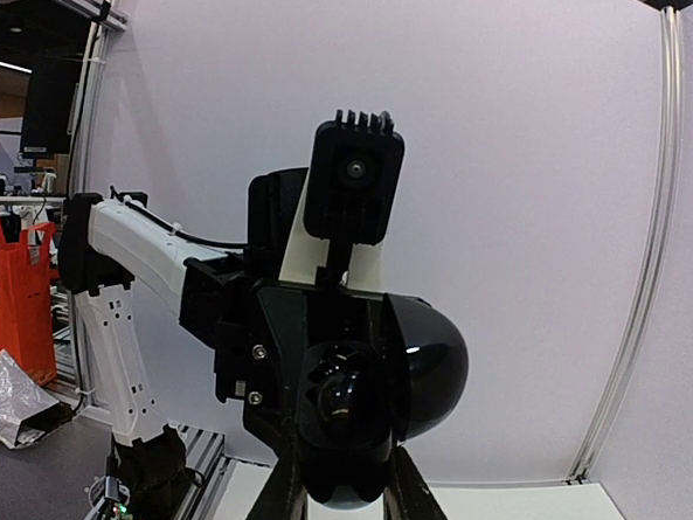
> Where along the depth axis is point (x=582, y=226), counting from the camera? Answer in a sentence.
The camera is 58.1 cm from point (x=582, y=226).
> What's the distance from my viewpoint to point (x=77, y=99)? Answer in a sentence.
It's 54.4 cm away.
> What's the depth to the case located at (x=350, y=413)? Tell me briefly.
Approximately 7.8 cm.
> does point (x=240, y=390) sit further than 10 cm away from the lens
Return a boolean.
True
